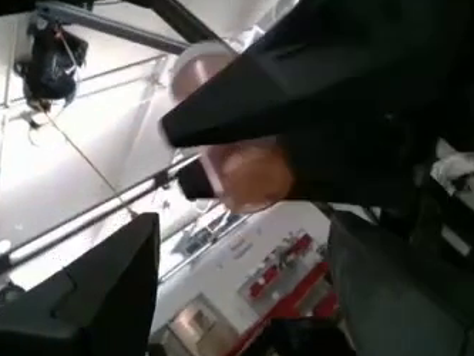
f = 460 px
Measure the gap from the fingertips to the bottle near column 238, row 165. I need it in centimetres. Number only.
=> 3.0
